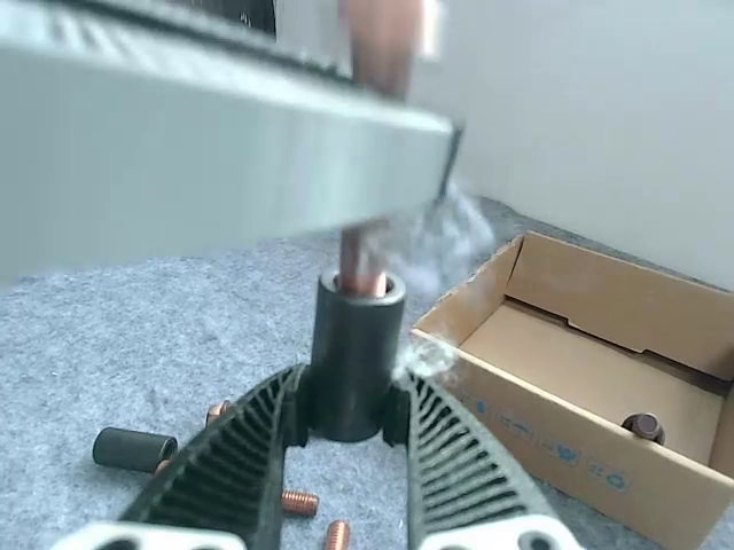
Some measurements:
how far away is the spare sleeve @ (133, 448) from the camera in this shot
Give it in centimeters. 24.3 cm
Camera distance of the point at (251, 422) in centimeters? 10.0 cm
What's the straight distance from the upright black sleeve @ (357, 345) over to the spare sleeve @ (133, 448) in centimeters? 19.0 cm
